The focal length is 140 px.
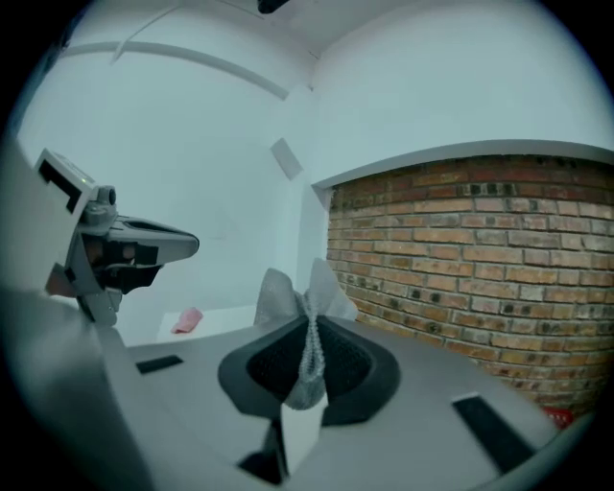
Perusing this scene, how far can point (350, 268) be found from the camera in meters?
0.748

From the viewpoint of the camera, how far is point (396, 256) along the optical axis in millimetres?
575

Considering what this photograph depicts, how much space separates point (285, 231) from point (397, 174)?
678 mm

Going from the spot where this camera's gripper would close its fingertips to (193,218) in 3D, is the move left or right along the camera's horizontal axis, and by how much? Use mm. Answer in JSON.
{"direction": "left", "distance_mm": 540}

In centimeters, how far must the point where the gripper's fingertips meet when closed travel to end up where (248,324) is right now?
49.5

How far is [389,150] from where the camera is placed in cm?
46.9

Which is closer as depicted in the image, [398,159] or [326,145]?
[398,159]

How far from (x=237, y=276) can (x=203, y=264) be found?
0.180 meters

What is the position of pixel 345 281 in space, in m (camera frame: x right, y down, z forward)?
(0.184, 0.206, 0.760)

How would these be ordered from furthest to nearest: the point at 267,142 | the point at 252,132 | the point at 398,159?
1. the point at 267,142
2. the point at 252,132
3. the point at 398,159

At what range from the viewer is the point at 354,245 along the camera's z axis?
744mm

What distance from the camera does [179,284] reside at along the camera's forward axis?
0.509m

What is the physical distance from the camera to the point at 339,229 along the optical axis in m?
0.830

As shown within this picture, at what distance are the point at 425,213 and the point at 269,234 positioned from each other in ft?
2.564

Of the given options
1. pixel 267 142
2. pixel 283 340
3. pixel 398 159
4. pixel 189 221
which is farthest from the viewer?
pixel 267 142

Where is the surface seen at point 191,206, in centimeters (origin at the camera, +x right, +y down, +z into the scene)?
(-55.6, -17.1, 54.2)

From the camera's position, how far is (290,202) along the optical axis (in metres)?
0.859

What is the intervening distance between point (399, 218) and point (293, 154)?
0.643 metres

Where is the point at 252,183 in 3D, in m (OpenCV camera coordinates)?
(-0.329, -0.335, 0.737)

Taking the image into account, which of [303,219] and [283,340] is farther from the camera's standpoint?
[303,219]

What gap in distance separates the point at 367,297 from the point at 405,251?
28.1cm

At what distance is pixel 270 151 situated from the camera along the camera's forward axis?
31.01 inches

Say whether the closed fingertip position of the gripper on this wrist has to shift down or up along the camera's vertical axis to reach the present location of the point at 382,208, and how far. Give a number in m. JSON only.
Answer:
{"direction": "up", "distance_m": 0.221}

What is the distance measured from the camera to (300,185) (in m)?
0.796

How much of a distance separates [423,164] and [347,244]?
0.536 metres

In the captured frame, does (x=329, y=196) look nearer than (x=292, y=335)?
No

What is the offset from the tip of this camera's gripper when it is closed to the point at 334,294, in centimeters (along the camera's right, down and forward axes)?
(2.7, -0.8, 1.6)
